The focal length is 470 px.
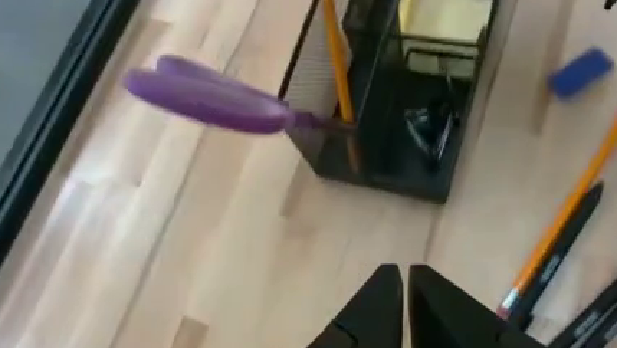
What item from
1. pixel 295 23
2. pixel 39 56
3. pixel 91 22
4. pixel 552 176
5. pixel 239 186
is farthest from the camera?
pixel 39 56

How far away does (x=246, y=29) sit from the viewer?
1.463 feet

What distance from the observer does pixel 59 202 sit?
16.92 inches

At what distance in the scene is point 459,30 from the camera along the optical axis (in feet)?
1.238

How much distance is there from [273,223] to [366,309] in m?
0.290

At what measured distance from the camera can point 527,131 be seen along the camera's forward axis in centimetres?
33.4

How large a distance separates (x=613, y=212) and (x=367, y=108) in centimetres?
18.3

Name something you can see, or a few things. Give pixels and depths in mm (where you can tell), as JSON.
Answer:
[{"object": "orange pencil", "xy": [334, 39], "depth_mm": 312}, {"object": "black mesh organizer", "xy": [404, 98]}]

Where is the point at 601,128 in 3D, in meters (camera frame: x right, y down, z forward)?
(0.213, -0.034, 0.318)

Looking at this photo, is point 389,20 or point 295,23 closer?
point 389,20

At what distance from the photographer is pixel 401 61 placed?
1.124 feet

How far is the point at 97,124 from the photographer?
1.480 ft

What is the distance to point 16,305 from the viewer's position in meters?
0.401

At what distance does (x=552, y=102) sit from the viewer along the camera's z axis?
0.336 m

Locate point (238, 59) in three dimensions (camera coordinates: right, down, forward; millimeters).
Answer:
(-61, -102, 436)

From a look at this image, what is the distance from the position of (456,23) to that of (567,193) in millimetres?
166

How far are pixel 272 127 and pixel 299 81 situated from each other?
7.5cm

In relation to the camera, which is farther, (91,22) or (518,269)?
(91,22)
